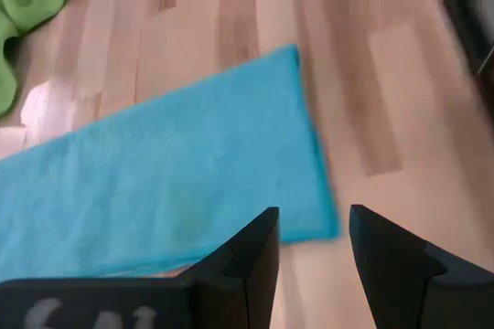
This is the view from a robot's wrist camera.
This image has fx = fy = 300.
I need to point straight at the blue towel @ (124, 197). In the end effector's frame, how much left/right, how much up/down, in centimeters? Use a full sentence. The in-plane displacement from the gripper axis to the blue towel @ (124, 197) amounts to 14.5 cm left and 5.2 cm down.
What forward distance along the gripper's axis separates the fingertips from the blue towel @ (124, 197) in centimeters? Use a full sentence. Counting only the direction the gripper points, the blue towel is ahead of the jaw tips by 12.6 cm.
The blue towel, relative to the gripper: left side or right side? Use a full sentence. Relative to the gripper, the blue towel is on the left.
